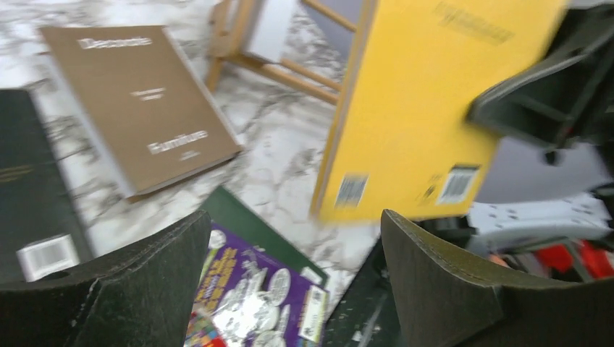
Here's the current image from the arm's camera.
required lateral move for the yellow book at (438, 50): right
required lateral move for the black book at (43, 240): left
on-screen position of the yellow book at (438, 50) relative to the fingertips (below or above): above
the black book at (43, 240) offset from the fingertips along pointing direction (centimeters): 6
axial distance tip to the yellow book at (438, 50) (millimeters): 87
